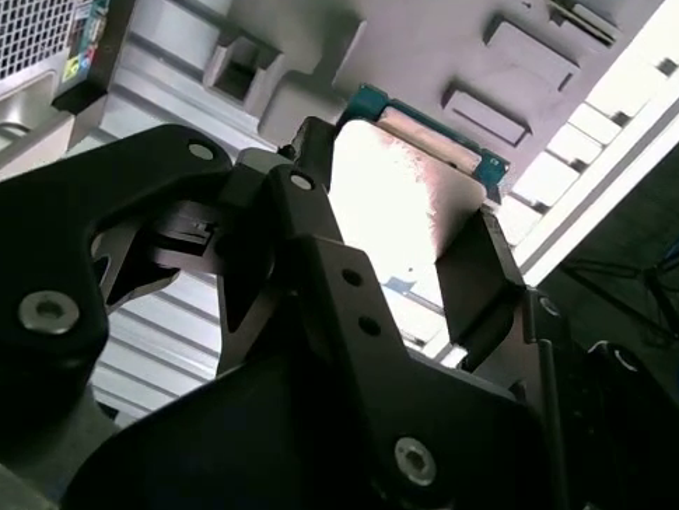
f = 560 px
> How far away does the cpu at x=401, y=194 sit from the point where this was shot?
14.6 cm
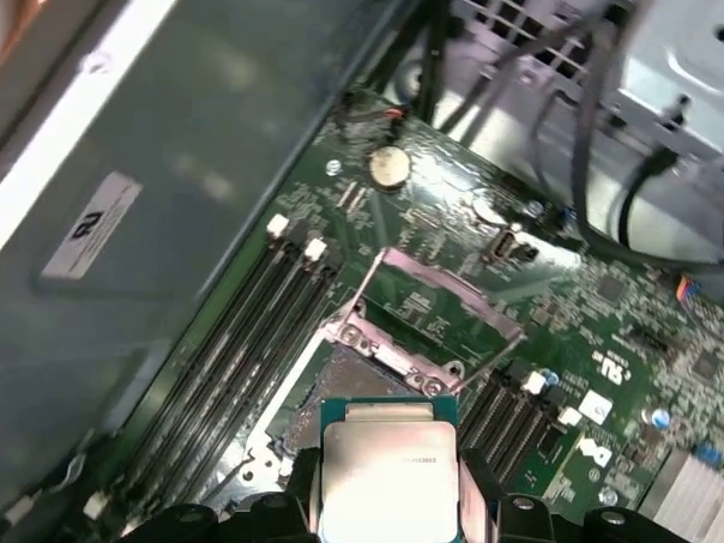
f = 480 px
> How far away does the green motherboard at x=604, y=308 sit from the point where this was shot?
23.0 cm
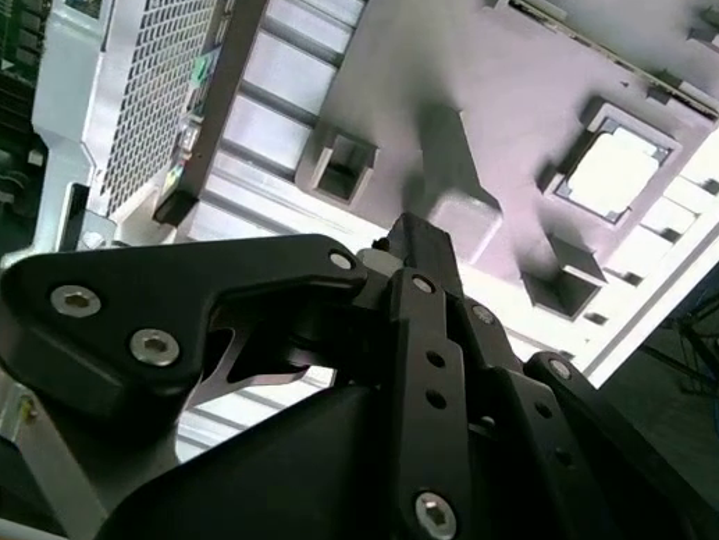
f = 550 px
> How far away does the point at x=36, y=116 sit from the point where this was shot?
17.9 cm
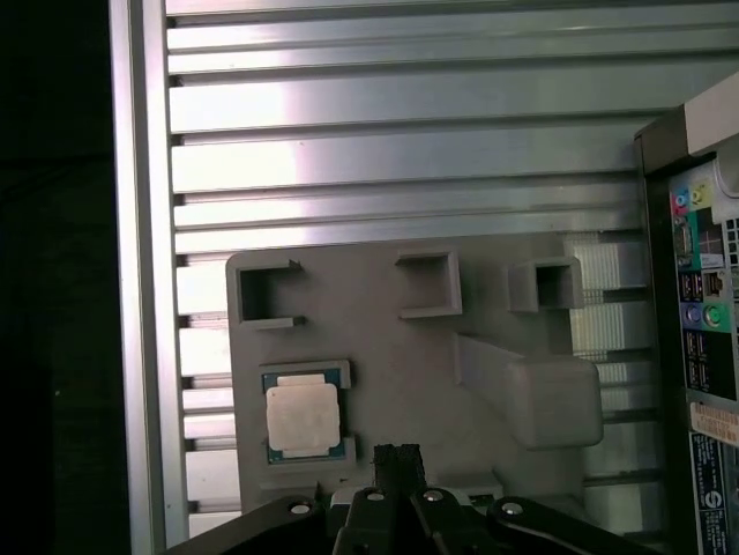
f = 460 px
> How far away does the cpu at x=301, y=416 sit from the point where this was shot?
27.3 cm
